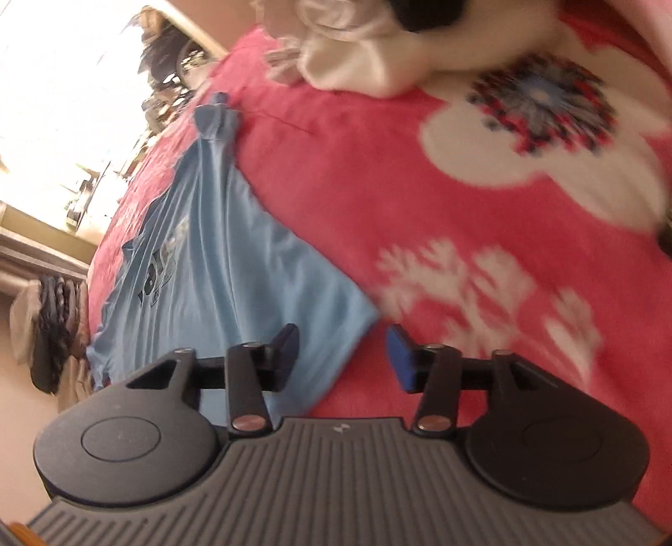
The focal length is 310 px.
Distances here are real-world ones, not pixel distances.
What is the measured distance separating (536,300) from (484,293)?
0.098 feet

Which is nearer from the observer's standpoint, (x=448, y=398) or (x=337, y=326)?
(x=448, y=398)

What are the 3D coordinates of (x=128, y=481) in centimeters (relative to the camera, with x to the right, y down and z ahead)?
(-3.6, 3.6, 3.3)

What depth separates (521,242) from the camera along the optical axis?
156 millimetres

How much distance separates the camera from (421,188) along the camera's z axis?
0.685 ft

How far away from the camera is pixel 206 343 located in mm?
264

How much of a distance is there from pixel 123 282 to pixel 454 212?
527 millimetres

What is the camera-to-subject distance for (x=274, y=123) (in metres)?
0.365

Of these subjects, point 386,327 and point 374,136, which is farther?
point 374,136

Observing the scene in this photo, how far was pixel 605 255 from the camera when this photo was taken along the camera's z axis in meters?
0.125

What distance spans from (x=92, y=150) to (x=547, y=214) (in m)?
3.669

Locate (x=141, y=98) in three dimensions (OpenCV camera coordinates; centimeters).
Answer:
(-201.4, -167.3, 231.8)

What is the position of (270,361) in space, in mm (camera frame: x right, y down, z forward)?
(-24, 31, 98)

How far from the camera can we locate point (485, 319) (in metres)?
0.153

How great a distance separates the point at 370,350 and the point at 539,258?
113 millimetres

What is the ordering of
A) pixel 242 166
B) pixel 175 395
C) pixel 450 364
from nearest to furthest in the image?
1. pixel 175 395
2. pixel 450 364
3. pixel 242 166

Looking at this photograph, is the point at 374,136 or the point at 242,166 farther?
the point at 242,166

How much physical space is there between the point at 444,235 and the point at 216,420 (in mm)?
222

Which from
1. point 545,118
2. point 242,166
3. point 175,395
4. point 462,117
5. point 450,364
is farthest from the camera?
point 242,166

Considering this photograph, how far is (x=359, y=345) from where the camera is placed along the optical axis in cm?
19.0

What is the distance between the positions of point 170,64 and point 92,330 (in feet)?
5.910

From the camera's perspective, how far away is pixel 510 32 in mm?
160

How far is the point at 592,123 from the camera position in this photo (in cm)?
14.6
